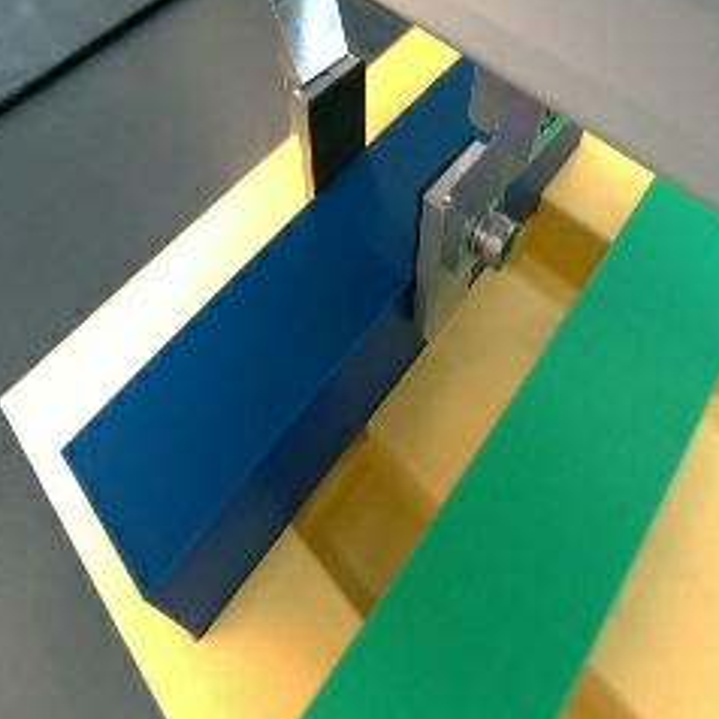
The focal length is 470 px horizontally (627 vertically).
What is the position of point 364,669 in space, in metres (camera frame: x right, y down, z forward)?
(0.001, 0.048, 0.097)

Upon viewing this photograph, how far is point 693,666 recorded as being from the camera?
0.384ft

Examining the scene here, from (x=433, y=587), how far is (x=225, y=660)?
5.9 centimetres

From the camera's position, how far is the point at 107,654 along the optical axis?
0.571ft

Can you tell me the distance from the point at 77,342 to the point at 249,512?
0.306 feet

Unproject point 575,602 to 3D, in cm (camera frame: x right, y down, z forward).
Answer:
(4.6, 3.9, 9.9)

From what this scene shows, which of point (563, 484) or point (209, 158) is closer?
point (563, 484)

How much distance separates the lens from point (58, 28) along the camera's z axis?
0.33 meters

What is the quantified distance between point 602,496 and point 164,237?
238mm

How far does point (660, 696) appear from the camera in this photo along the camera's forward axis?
0.12 m

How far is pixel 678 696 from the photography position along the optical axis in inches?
4.51

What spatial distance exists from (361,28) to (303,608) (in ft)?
1.02

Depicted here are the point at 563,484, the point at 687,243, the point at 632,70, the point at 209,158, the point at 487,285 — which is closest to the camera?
the point at 632,70

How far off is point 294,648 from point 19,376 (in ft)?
0.62

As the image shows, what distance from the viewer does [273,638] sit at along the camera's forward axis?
0.12 meters

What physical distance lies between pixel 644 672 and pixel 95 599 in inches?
7.35

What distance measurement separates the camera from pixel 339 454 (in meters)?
0.15

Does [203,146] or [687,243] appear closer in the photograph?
[687,243]

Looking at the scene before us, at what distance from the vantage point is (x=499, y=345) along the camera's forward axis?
15.9 centimetres

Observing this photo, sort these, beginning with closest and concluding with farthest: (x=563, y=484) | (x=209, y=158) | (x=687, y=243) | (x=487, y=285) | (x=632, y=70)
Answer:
(x=632, y=70)
(x=563, y=484)
(x=687, y=243)
(x=487, y=285)
(x=209, y=158)

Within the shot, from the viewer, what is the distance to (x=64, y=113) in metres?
0.31

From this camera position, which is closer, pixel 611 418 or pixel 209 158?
pixel 611 418

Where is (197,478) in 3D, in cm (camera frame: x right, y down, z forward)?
(-3.9, 2.1, 11.2)
